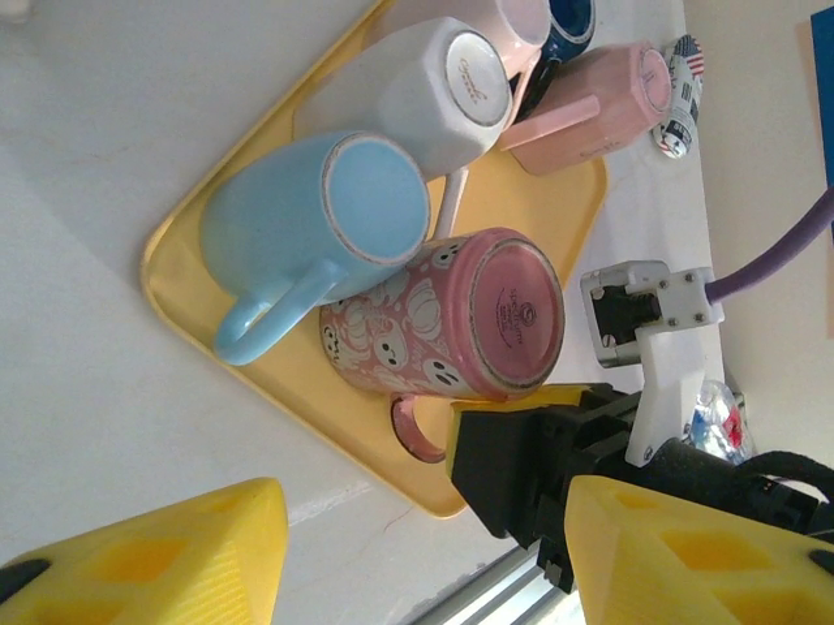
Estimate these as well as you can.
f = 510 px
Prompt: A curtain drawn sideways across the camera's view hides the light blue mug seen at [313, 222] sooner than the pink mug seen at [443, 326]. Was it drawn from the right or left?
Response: left

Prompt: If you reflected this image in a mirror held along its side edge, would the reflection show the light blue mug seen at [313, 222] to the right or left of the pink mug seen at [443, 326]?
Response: right

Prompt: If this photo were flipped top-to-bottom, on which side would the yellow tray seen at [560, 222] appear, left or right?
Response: right

